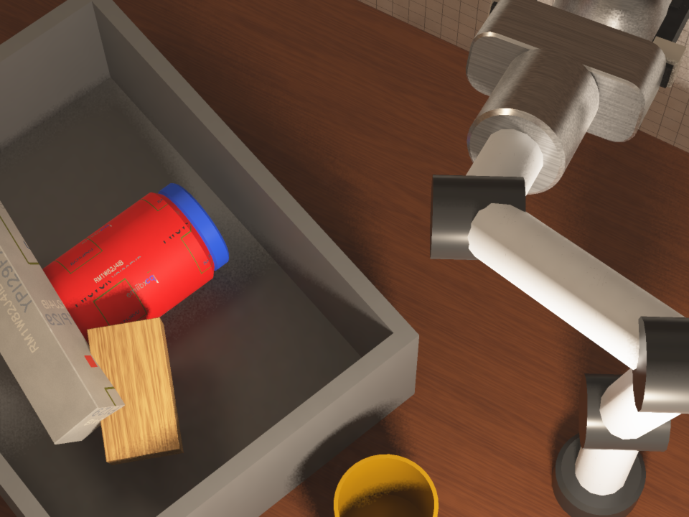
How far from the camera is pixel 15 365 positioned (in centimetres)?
128.9

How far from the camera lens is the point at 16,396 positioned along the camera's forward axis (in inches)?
54.65

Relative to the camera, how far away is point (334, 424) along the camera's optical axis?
130.3 cm

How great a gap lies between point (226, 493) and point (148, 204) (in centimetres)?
25.2

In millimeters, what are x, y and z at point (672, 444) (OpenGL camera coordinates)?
(256, -145, -1370)

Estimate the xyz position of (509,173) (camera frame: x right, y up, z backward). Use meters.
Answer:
(0.103, 0.053, -1.099)

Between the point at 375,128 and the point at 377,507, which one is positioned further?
the point at 375,128

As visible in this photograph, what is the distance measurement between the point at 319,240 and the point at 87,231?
9.25 inches

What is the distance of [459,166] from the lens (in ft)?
4.842

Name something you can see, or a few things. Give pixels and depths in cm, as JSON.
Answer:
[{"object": "block", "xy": [139, 390], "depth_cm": 129.5}]

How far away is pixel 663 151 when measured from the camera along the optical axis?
58.27 inches

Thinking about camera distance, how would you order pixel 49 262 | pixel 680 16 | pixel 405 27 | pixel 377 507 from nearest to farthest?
pixel 680 16, pixel 377 507, pixel 49 262, pixel 405 27

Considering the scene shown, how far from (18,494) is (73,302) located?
0.167 m

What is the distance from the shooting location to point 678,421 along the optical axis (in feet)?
4.522

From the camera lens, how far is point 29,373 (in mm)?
1284

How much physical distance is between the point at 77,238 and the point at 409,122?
0.296 meters

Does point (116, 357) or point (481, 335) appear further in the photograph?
point (481, 335)

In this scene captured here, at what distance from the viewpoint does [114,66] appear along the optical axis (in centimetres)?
147.7
